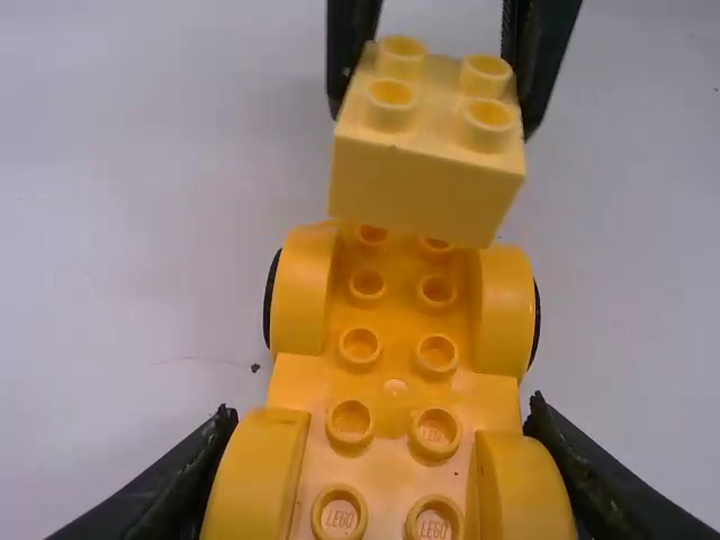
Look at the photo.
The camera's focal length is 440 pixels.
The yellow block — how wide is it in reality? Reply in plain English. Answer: That'd be about 32 mm.
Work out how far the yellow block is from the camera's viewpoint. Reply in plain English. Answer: Maybe 74 mm.
